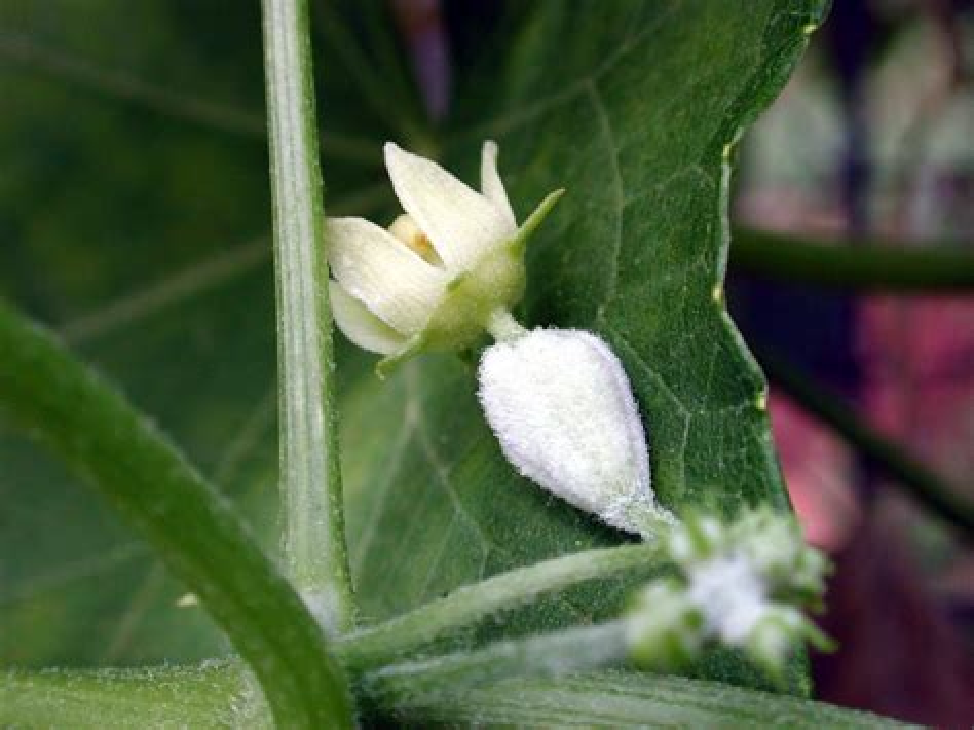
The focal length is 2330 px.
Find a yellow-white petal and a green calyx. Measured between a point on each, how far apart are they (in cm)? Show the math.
Yellow-white petal: at (446, 208), depth ≈ 12.5 cm
Green calyx: at (475, 297), depth ≈ 12.4 cm
Offset across the image ≈ 0.5 cm
Depth offset = 12.5 − 12.4 = 0.1 cm
Straight-line distance = √(offset across the image² + depth offset²) = √(0.5² + 0.1²) = 0.5 cm
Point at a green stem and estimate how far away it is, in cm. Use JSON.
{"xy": [490, 603], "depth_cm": 10.5}
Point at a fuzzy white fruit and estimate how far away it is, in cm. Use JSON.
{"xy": [572, 424], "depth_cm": 11.9}
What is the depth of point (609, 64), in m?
0.145
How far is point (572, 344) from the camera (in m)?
0.121
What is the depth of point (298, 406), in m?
0.119
